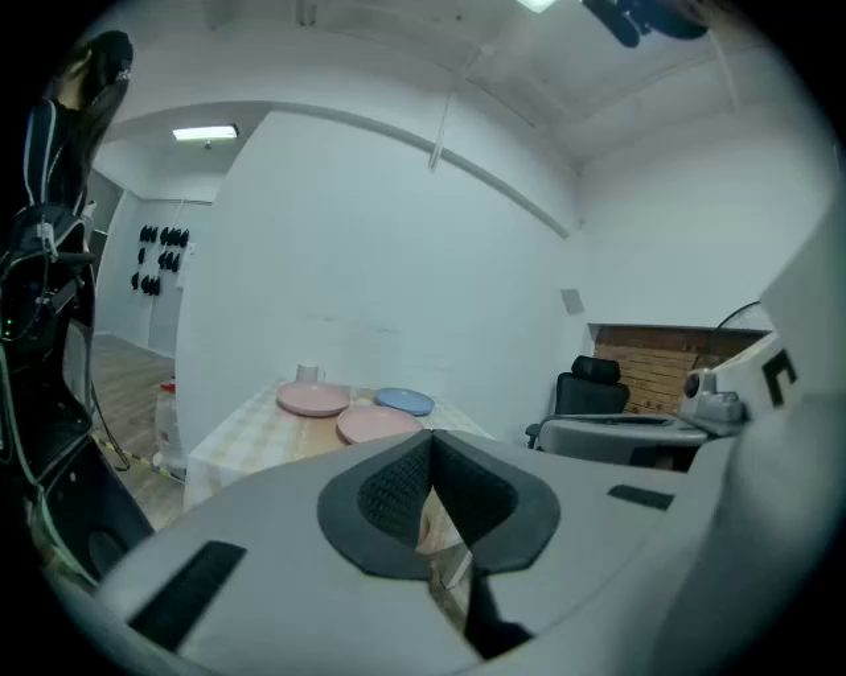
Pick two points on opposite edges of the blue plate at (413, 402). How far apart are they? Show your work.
Physical size ≈ 24.6 cm
Opposite edges: (377, 392), (433, 409)
Size in pixels = √((433 - 377)² + (409 - 392)²) = 59 px
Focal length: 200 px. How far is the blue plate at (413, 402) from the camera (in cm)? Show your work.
Distance from the camera = focal length × physical size / size in pixels = 200 × 24.6 / 59 = 83.4 cm
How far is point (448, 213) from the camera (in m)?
1.004
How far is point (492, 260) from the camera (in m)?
1.127
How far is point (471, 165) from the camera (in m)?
1.014
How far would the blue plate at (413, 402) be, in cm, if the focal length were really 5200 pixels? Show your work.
Distance from the camera = focal length × physical size / size in pixels = 5200 × 24.6 / 59 = 2168.1 cm
